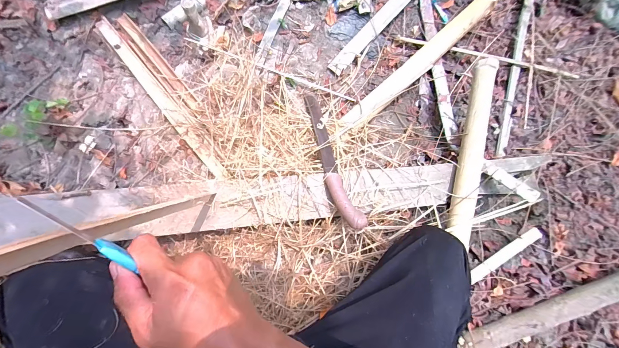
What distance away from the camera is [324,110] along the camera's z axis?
743 millimetres

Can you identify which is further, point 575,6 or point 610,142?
point 575,6

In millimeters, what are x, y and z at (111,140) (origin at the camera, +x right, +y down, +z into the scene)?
(-541, -93, 745)

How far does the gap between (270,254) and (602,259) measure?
2.577ft

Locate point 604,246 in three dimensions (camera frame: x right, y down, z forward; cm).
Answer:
(71.9, 17.6, 65.8)

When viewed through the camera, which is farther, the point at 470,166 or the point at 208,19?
the point at 208,19

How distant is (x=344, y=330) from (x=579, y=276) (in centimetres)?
61.4

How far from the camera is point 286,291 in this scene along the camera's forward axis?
2.016 feet

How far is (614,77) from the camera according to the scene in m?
0.814

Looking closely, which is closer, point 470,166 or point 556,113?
point 470,166

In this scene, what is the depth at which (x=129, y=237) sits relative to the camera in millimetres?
551

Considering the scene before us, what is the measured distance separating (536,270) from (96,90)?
4.043ft

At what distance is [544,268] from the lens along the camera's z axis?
2.070 feet

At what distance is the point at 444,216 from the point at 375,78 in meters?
0.422

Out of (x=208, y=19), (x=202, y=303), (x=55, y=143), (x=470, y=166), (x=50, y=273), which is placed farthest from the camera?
(x=208, y=19)

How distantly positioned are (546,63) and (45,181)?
1.474m

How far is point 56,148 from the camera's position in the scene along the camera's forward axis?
28.36 inches

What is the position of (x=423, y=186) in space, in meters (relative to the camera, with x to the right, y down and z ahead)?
(0.257, 0.027, 0.609)

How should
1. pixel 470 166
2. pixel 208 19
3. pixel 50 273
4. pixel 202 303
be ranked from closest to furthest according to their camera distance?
pixel 202 303, pixel 50 273, pixel 470 166, pixel 208 19

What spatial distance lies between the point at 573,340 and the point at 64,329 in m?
0.970

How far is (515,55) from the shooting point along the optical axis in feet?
2.613

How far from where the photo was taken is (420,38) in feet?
2.699

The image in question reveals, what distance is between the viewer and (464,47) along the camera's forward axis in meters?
0.828
